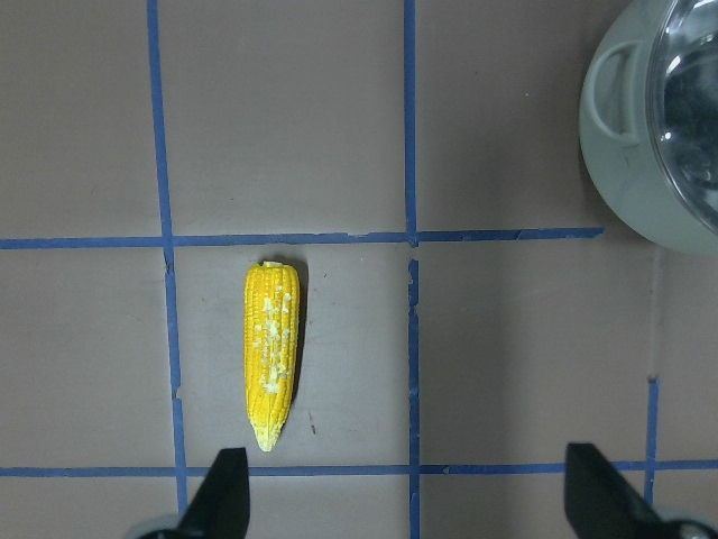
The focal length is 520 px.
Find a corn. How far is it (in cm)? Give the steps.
Position in the image: (273, 281)
Edges: (269, 450), (272, 262)
Size in the image = sqrt((272 - 269)^2 + (450 - 262)^2) = 188 px
Physical size: about 18.5 cm
Distance from the camera = focal length * physical size / size in the image = 520 * 18.5 / 188 = 51.2 cm
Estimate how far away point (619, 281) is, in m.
0.509
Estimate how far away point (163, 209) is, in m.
0.506
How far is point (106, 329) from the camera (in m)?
0.522
